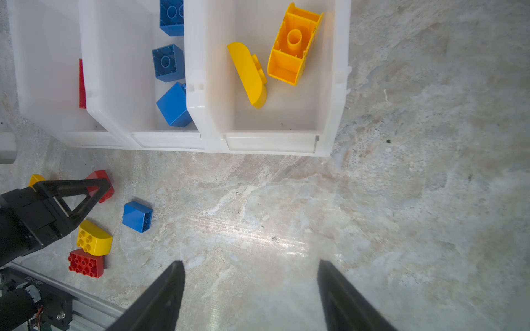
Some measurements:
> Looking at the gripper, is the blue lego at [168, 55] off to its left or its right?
Left.
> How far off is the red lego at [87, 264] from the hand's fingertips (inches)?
14.5 inches.
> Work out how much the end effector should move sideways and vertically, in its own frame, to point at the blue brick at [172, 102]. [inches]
3.6 inches left, 2.0 inches up.
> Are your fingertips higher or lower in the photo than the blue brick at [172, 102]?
Lower.
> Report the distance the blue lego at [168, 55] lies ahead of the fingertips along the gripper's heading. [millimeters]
210 millimeters.
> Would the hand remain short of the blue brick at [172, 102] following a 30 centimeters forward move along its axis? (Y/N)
N.
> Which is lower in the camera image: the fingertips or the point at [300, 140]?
The fingertips.
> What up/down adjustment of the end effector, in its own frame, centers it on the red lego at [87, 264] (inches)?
7.7 inches down.
